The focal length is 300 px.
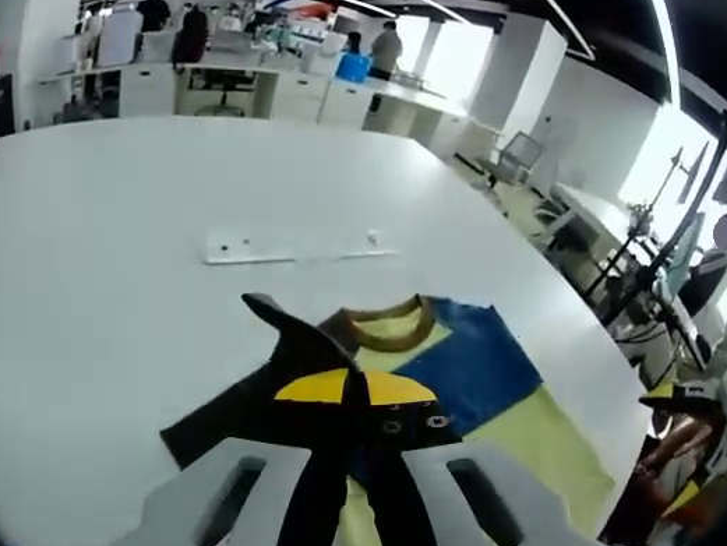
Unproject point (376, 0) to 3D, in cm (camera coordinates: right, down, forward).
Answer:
(39.6, -661.9, 496.2)

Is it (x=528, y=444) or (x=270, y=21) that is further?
(x=270, y=21)

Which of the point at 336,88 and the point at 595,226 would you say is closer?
the point at 595,226

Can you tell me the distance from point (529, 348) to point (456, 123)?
2.918m

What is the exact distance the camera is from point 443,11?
4359mm

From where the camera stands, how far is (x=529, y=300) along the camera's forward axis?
1.636 feet

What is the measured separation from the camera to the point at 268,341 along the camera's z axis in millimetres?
292

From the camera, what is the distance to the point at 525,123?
11.623ft

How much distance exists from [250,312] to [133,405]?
167 millimetres

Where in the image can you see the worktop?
(87,249)

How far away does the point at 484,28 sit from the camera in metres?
3.865

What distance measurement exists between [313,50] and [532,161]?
2439 mm

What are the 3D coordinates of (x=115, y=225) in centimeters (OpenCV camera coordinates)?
(-35.8, -5.9, 31.2)

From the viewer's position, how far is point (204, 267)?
328 mm

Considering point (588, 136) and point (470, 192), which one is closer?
point (470, 192)

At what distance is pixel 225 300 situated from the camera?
0.306m

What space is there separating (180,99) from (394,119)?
2.311 m

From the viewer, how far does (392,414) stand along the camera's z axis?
8.0 centimetres
